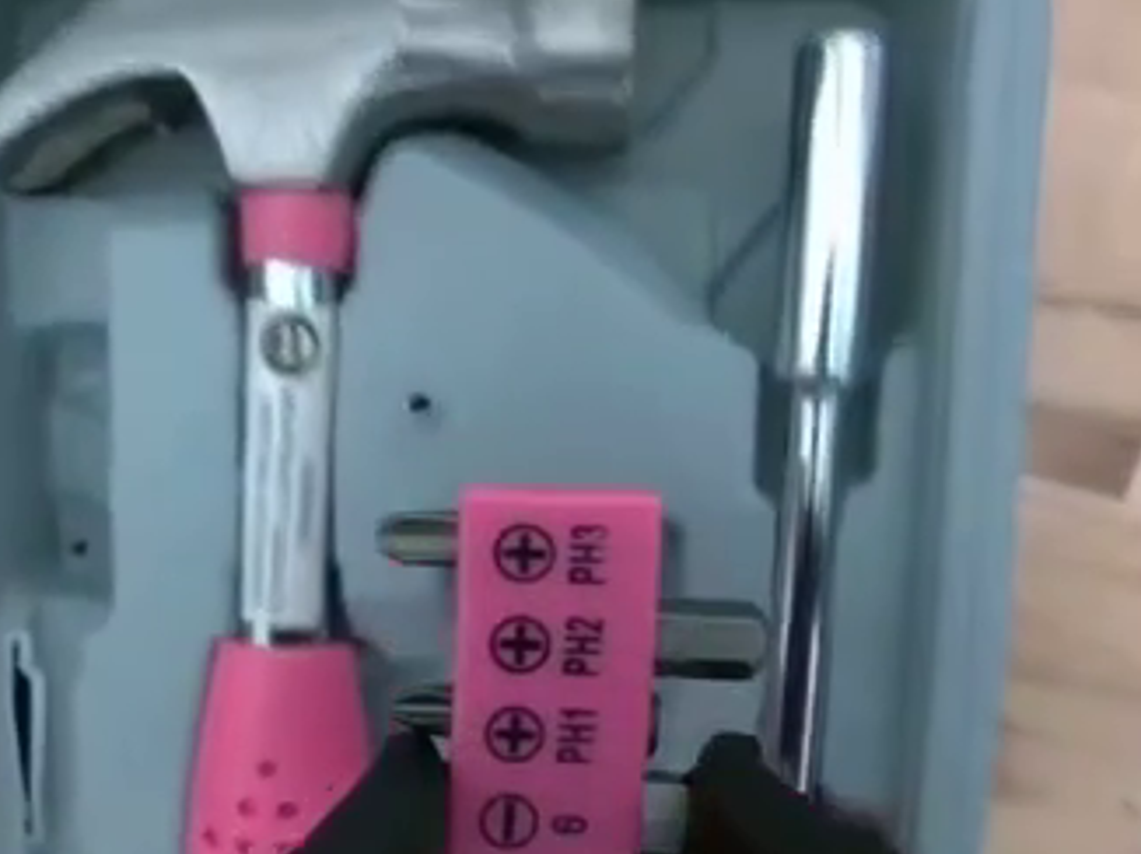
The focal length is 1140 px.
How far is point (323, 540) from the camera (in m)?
0.11
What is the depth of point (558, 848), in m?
0.10
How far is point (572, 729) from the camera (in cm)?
10.0
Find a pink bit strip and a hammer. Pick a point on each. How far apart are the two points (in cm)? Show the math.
Pink bit strip: pixel (558, 544), depth ~ 9.9 cm
Hammer: pixel (323, 50), depth ~ 11.0 cm
Gap in the image plane ~ 5.3 cm
Depth gap = 11.0 - 9.9 = 1.1 cm
Total distance = sqrt(gap in the image plane**2 + depth gap**2) = sqrt(5.3**2 + 1.1**2) = 5.4 cm
